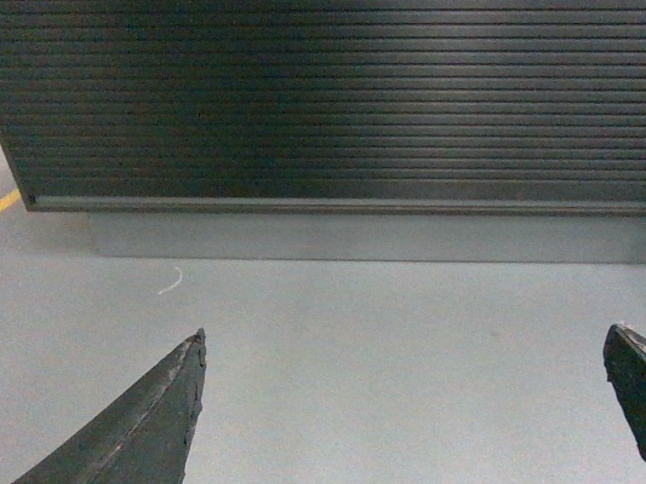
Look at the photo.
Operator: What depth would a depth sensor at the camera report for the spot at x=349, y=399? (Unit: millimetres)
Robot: 813
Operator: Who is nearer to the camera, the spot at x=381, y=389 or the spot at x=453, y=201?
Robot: spot at x=381, y=389
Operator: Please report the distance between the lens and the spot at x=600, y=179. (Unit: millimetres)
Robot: 924
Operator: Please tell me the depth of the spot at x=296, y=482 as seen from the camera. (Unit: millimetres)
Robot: 695
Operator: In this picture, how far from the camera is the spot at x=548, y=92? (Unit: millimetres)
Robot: 855
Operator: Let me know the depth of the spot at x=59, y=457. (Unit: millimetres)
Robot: 70
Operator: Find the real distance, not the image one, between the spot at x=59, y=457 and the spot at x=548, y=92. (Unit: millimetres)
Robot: 952
